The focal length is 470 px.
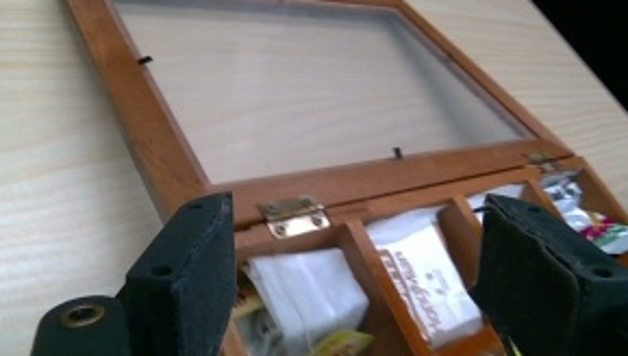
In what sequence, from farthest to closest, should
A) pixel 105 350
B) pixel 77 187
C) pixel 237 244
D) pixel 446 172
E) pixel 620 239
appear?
pixel 620 239
pixel 446 172
pixel 77 187
pixel 237 244
pixel 105 350

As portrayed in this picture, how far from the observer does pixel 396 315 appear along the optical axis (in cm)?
16.5

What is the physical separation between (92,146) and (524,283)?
0.19 meters

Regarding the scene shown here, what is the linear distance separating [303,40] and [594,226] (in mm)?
217

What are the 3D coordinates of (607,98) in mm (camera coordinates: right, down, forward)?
(320, -86, 514)

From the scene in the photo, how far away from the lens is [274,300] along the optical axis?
0.15 metres

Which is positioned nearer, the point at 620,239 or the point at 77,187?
the point at 77,187

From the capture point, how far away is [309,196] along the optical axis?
0.18 m

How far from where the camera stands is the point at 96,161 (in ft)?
0.68

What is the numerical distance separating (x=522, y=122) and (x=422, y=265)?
154 millimetres

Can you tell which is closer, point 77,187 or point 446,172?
point 77,187

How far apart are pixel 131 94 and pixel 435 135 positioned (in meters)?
0.21

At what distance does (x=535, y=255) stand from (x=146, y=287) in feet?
0.21

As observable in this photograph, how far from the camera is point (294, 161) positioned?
0.26 meters

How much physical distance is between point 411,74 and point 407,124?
6.0 centimetres

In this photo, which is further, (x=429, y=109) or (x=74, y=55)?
(x=429, y=109)

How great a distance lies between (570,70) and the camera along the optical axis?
513 millimetres

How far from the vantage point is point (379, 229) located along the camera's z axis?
0.647 ft

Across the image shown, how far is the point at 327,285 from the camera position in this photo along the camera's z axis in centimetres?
16.8

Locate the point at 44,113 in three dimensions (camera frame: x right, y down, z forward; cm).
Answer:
(-11.9, -2.8, 21.1)

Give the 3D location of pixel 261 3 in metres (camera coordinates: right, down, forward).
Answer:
(-0.034, -0.115, 0.318)

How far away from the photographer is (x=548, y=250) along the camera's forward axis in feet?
0.25

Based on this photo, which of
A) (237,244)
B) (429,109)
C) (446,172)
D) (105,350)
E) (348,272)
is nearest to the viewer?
(105,350)
